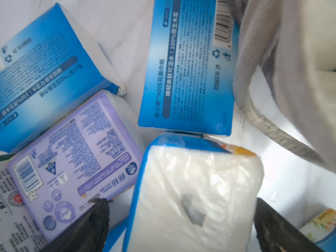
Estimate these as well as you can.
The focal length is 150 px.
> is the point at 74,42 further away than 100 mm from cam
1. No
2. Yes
2
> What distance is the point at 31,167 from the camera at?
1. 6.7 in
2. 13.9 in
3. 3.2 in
1
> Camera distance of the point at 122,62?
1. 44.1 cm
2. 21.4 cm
2
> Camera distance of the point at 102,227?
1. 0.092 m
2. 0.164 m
1
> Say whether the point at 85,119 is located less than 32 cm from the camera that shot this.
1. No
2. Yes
2
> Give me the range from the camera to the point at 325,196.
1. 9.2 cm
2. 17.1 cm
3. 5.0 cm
2
